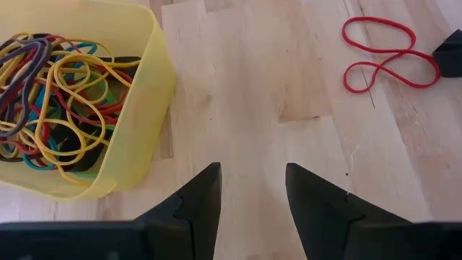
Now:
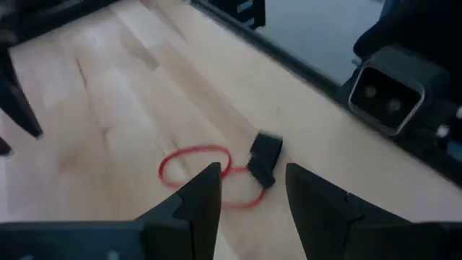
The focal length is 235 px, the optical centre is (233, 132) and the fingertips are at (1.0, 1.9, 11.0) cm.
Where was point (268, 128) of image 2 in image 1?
out of view
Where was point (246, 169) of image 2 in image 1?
[427, 57]
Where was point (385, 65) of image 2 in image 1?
out of view
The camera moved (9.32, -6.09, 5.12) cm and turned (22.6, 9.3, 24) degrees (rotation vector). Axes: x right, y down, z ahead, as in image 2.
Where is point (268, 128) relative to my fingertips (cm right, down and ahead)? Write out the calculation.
In image 1: out of view, so can't triangulate
Estimated depth ~ 20.0 cm
Right of the camera = (x - centre x) * depth / focal length = (268 - 233) * 20.0 / 235 = 3.0 cm
Down from the camera = (y - centre y) * depth / focal length = (128 - 132) * 20.0 / 235 = -0.3 cm
From the fingertips = (right, down, depth) - fingertips = (3.0, -0.3, 20.0) - (1.0, 1.9, 11.0) = (2.0, -2.2, 9.0) cm
Is that point where the fingertips would close? no
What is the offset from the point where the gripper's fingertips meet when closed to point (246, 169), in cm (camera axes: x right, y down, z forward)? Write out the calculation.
In image 1: (427, 57)
Lens distortion: small
Without the rotation = (427, 57) rotated by (-22.6, -9.3, -24) degrees = (337, 100)
Shift in x = 337 - 246 = 91 px
Pixels from centre = 337 - 233 = 104 px
Depth = (focal length * move right - pixels from centre * move ahead) / shift = (235 * 9.32 - 104 * 5.12) / 91 = (2190.2 - 532.48) / 91 = 1657.72 / 91 = 18.2 cm
Right of the camera = (x - centre x) * depth / focal length = (246 - 233) * 18.2 / 235 = 1.0 cm
Down from the camera = (y - centre y) * depth / focal length = (169 - 132) * 18.2 / 235 = 2.9 cm
From the fingertips = (right, down, depth) - fingertips = (1.0, 2.9, 18.2) - (1.0, 1.9, 11.0) = (0.0, 1.0, 7.2) cm
Is that point where the fingertips would close? no
